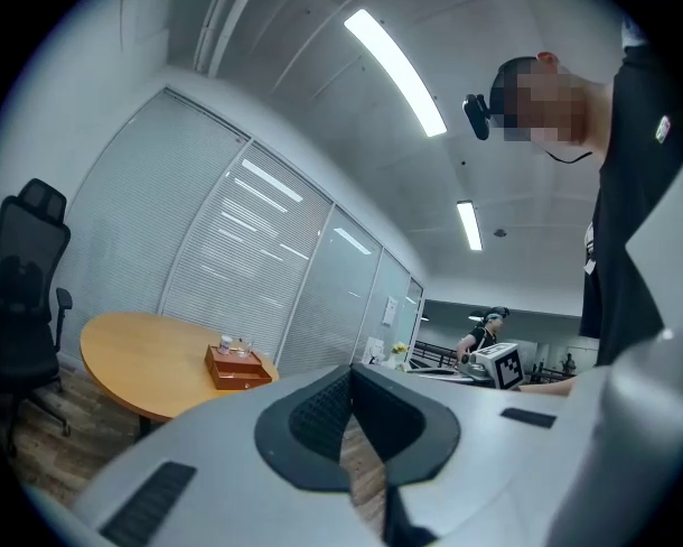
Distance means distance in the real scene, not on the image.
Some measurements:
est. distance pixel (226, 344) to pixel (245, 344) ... 0.10 m
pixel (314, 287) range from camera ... 1.79 m
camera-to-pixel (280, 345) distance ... 1.53 m
